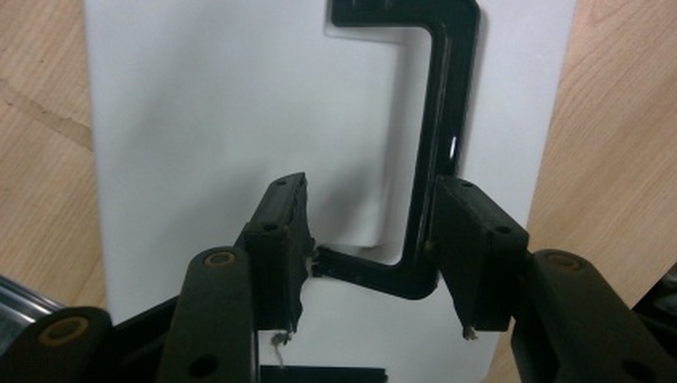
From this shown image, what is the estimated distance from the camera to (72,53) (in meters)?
0.143

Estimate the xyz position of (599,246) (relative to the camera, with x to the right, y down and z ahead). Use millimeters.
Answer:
(137, 29, 178)

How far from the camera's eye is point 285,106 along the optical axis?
131 mm

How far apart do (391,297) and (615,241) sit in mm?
124

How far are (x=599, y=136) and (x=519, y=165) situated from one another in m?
0.058

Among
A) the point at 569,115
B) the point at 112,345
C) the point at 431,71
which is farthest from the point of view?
the point at 569,115

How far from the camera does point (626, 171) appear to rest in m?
0.169

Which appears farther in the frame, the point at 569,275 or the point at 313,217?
the point at 313,217

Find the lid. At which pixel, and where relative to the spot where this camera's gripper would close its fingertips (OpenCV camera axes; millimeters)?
(200, 102), offset (-61, -40, 16)

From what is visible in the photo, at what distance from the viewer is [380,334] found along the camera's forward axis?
0.160m

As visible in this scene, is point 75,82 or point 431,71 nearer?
point 431,71

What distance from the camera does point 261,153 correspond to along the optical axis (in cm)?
13.5

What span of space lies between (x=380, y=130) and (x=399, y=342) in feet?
0.326

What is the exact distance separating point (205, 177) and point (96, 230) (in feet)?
0.231

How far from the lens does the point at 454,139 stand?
0.115m

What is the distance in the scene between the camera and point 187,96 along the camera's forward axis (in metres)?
0.127

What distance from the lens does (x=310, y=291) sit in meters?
0.153

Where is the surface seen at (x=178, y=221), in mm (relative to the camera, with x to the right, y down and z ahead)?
(-64, 12, 139)
